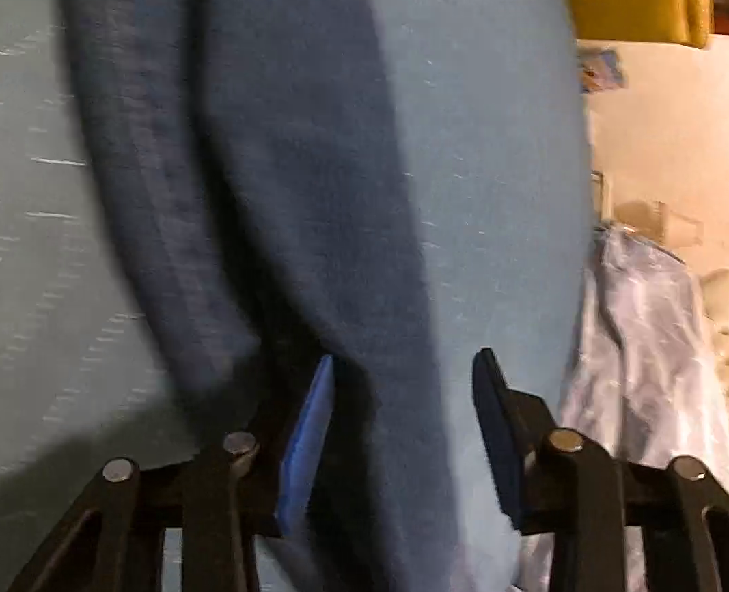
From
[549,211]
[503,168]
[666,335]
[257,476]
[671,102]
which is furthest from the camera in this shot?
[671,102]

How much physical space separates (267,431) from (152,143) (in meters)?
0.074

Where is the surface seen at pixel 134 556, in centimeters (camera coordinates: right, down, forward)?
(-4.3, 4.9, 5.8)

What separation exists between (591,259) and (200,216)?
4.385ft

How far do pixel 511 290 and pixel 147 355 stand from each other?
0.340 m

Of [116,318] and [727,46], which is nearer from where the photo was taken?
[116,318]

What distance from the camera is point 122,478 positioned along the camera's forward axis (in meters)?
0.069

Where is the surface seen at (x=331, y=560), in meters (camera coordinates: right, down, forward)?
(-0.017, 0.116, 0.157)

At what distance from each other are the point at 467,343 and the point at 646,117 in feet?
6.354

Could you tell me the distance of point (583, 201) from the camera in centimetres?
95.0

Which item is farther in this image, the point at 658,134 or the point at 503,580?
the point at 658,134

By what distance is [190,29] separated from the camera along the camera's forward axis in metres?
0.092

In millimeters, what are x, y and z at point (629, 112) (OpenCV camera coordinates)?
(1229, -845, 1539)

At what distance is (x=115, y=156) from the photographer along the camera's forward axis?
3.25 inches

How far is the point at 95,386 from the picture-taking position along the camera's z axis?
0.278 feet

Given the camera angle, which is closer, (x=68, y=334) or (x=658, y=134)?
(x=68, y=334)

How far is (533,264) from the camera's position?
0.454 meters

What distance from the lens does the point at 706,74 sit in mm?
1185

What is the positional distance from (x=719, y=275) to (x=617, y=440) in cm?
133.1

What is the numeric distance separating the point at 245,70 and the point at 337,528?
167 millimetres

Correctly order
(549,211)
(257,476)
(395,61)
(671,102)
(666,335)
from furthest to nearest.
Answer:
(671,102)
(666,335)
(549,211)
(395,61)
(257,476)

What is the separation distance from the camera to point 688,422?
0.735 metres

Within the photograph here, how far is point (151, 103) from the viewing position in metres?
0.088
